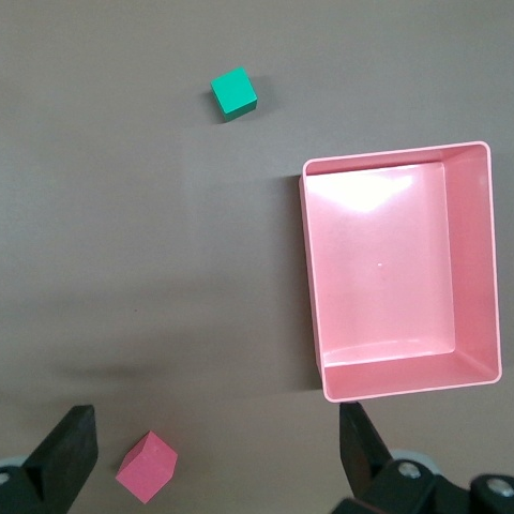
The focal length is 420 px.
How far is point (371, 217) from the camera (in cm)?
63.2
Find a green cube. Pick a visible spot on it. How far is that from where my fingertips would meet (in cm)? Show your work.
Where the fingertips would meet: pixel (218, 409), depth ≈ 16.4 cm
Green cube: pixel (232, 88), depth ≈ 56.4 cm
Ahead = object depth - fingertip depth = 56.4 - 16.4 = 40.0 cm
Right of the fingertips ≈ -0.7 cm
Down from the fingertips ≈ -29.2 cm
Total distance = sqrt(ahead^2 + right^2 + down^2) = sqrt(40.0^2 + (-0.7)^2 + (-29.2)^2) = 49.5 cm
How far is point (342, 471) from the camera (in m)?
0.675
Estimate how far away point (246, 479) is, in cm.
67.4
